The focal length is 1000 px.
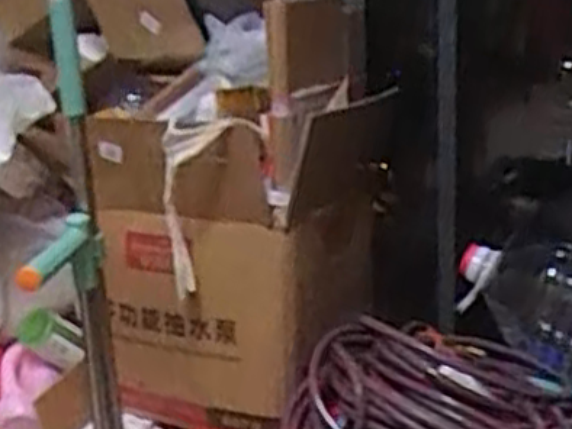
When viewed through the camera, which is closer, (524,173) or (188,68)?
(188,68)

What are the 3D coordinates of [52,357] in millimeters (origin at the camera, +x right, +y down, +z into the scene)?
(-398, 244, 1724)

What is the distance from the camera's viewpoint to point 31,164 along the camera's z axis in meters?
1.637

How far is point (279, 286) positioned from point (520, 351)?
42.9 cm

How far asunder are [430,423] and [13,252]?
76.6 cm

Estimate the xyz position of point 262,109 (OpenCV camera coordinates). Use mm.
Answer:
(-36, -157, 1493)

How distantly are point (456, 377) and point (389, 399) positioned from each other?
0.323 feet

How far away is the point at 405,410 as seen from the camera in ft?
4.571

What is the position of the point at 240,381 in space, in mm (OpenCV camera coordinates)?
(-70, 256, 1546)

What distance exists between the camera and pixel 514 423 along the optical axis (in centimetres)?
136.0

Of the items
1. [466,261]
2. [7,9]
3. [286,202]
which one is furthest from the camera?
[7,9]

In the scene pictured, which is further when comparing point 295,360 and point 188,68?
point 188,68

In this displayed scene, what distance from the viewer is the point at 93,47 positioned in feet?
5.379

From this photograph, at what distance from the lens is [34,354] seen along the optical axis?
5.669 ft

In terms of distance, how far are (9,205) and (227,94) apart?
0.415 m

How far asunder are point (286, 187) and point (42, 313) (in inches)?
21.85

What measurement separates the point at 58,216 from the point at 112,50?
0.292 meters

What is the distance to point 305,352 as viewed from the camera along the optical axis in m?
1.488

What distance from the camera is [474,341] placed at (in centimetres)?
161.3

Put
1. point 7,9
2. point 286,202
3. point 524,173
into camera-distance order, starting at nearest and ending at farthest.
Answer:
point 286,202
point 7,9
point 524,173

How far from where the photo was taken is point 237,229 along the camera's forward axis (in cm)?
147.4

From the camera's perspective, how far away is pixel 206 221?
148.2 centimetres

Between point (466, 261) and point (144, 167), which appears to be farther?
point (466, 261)
